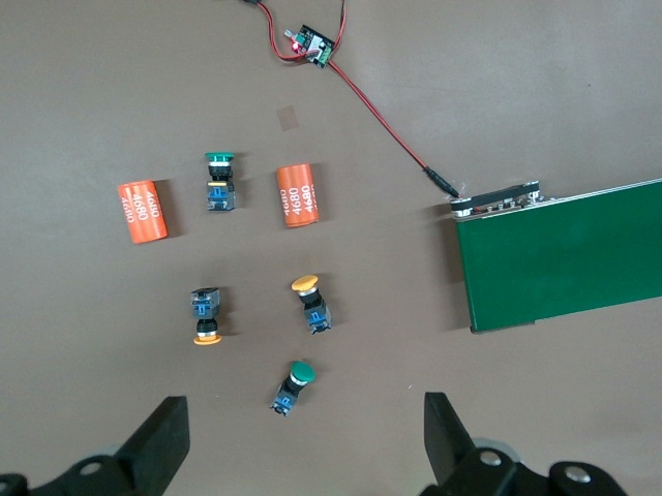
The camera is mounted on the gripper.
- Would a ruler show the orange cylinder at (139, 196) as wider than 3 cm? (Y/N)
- Y
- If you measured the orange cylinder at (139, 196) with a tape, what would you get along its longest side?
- 7.9 cm
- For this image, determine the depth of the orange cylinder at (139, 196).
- 53.3 cm
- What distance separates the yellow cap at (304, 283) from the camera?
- 55.9 cm
